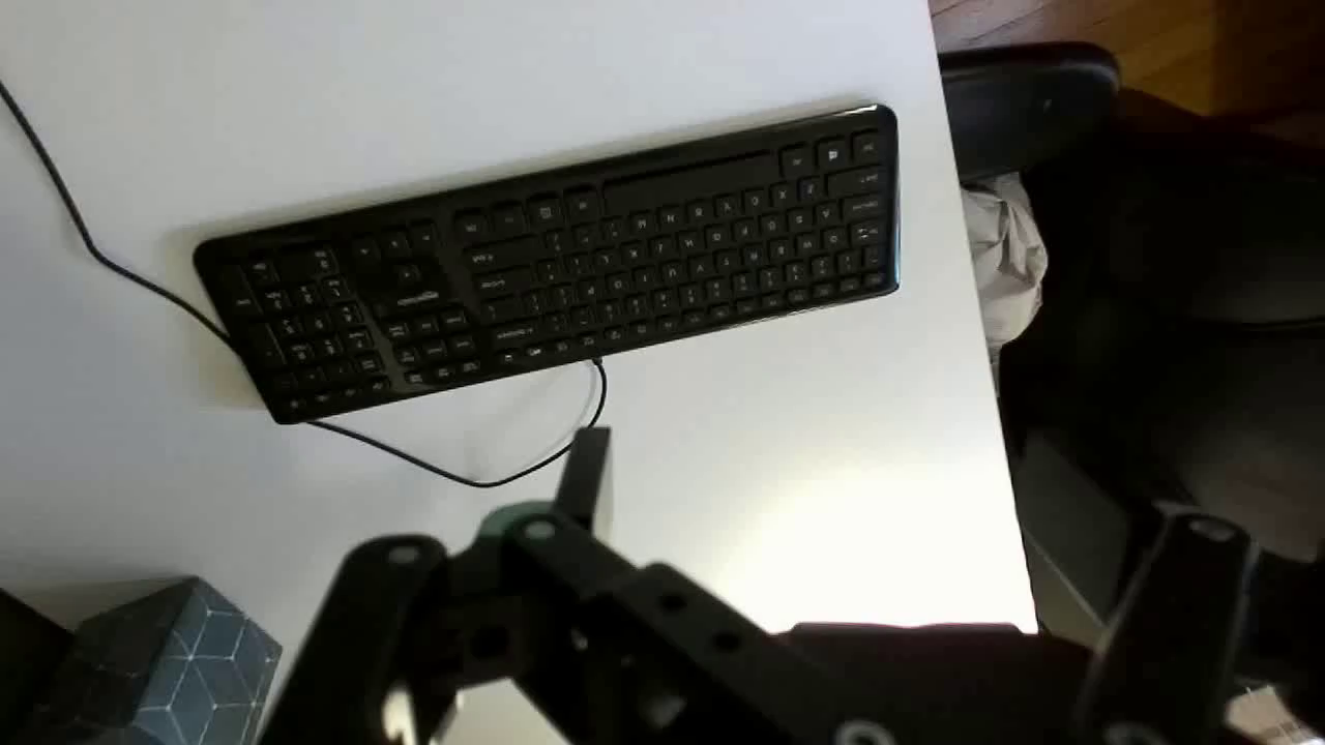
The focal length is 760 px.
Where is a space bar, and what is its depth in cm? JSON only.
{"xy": [642, 192], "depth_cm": 48.7}
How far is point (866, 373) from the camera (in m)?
0.611
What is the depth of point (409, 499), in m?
0.617
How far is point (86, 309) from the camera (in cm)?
48.8
